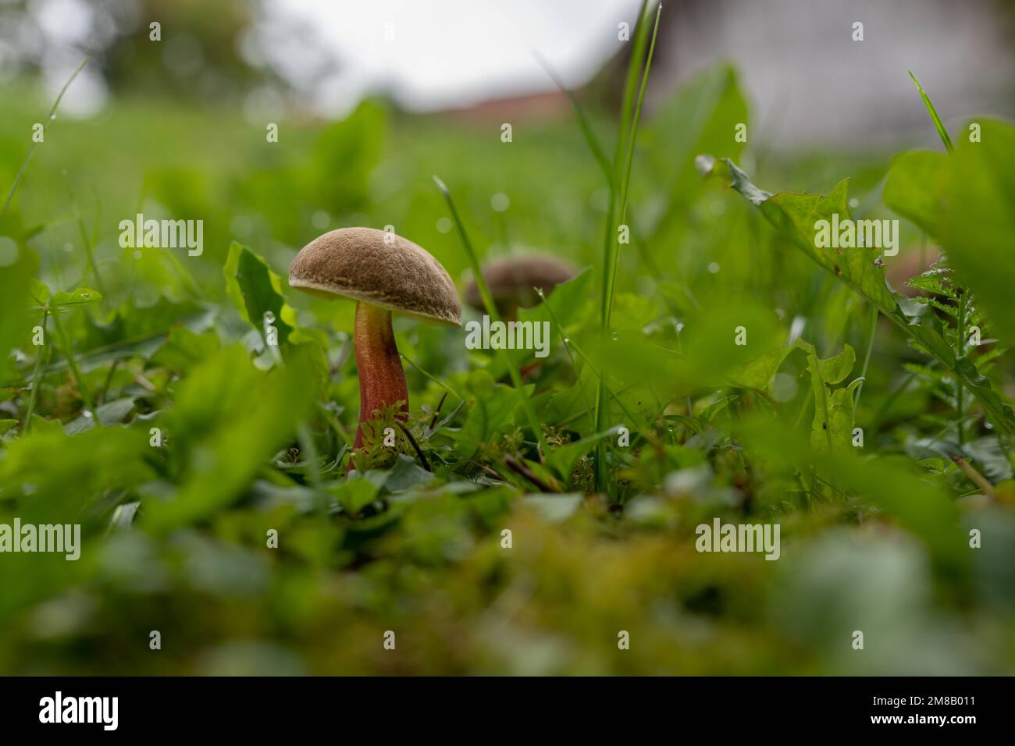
the green leaf located at column 227, row 431-to-serrated leaf located at column 256, row 291 depth gap: 8.9 centimetres
the point at column 878, row 623 distance from viewpoint: 17.6 centimetres
straight-line distance the green leaf located at column 227, row 431 to the mushroom stem located at column 376, row 365: 9.1 centimetres
